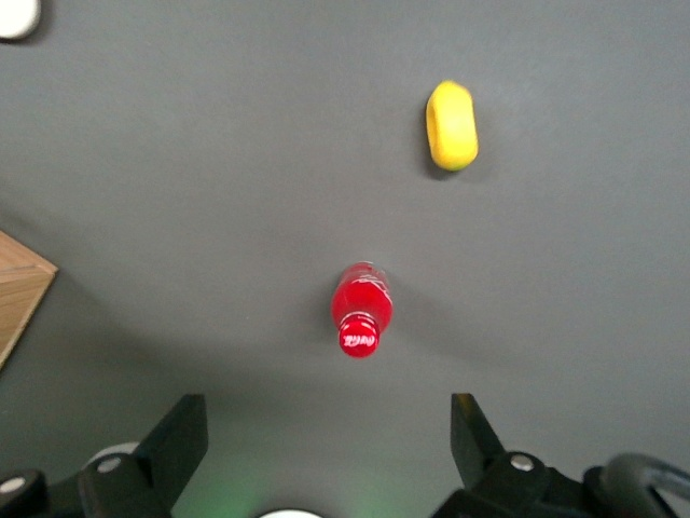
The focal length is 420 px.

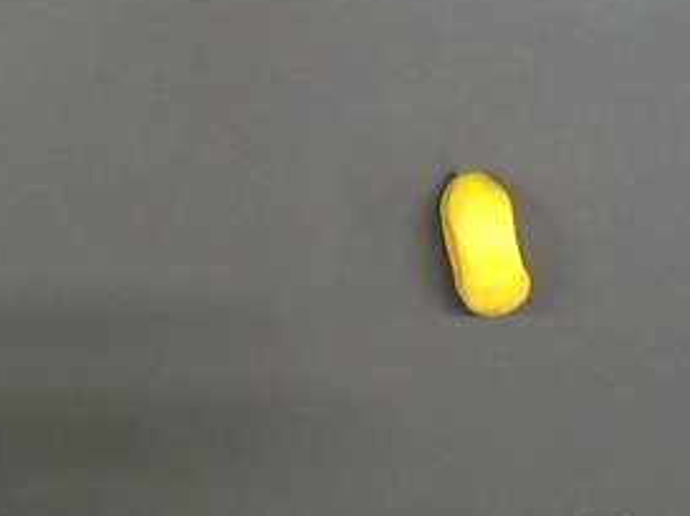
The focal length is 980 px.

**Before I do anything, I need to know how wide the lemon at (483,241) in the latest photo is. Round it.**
4 centimeters

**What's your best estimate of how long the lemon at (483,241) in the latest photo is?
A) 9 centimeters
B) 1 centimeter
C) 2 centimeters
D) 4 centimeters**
A) 9 centimeters

